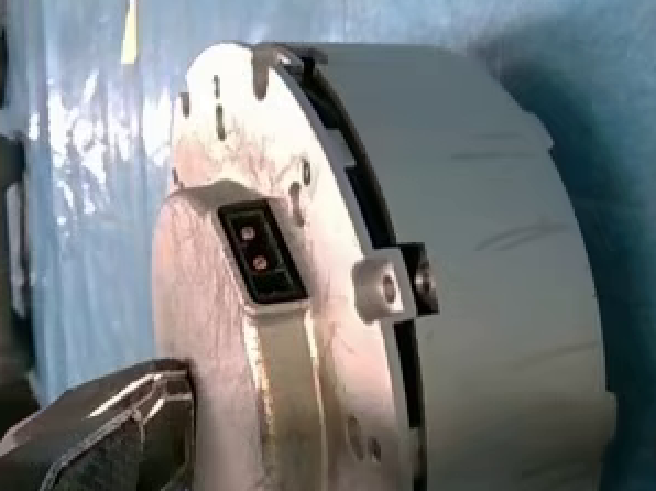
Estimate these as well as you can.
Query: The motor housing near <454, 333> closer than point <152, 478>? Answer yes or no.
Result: Yes.
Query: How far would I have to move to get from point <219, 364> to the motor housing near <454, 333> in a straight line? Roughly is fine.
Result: Approximately 3 cm.
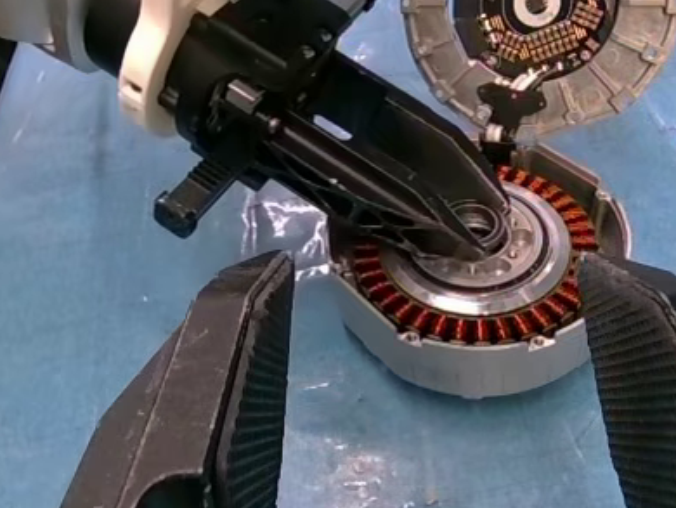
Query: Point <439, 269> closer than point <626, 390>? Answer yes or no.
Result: No.
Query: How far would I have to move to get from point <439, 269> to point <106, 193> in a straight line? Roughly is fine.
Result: Approximately 16 cm.
